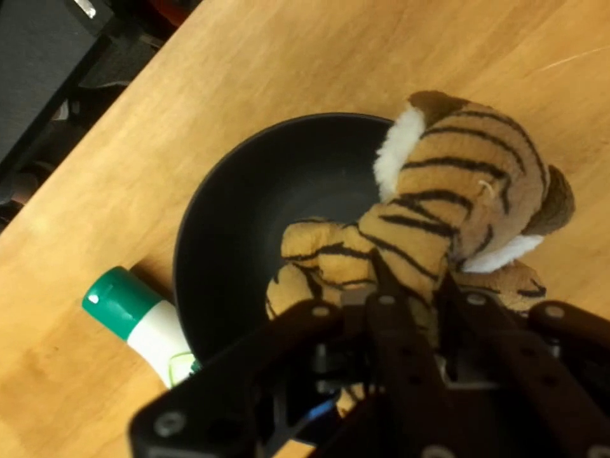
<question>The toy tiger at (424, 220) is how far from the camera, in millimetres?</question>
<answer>That's 140 mm.</answer>
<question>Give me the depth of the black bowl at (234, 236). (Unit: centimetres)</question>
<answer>The black bowl at (234, 236) sits about 28.0 cm away.</answer>
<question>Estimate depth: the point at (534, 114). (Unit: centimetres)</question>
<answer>Approximately 25.9 cm.</answer>
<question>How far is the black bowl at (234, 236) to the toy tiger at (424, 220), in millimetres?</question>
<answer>Close to 161 mm.</answer>
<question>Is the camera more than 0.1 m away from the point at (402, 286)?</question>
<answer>Yes</answer>
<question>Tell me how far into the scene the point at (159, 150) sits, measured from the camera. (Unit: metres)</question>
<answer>Roughly 0.308 m from the viewpoint.</answer>
